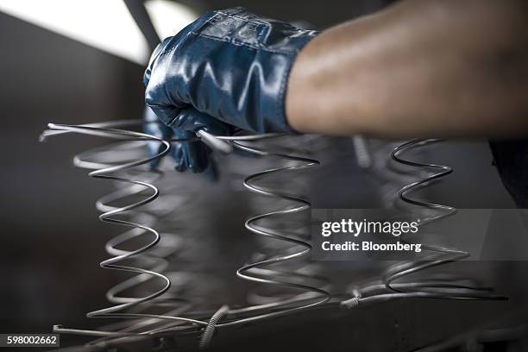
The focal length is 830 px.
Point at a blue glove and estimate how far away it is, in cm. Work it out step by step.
Location: (224, 72)
Edge pixels: (145, 94), (316, 34)
Size in pixels = sqrt((316 - 145)^2 + (94 - 34)^2) = 181 px
True size: about 13.0 cm
Distance from the camera = focal length * true size / size in pixels = 830 * 13.0 / 181 = 59.6 cm
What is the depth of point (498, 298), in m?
0.679
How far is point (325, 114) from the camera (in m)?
0.525
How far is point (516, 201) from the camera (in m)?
0.659
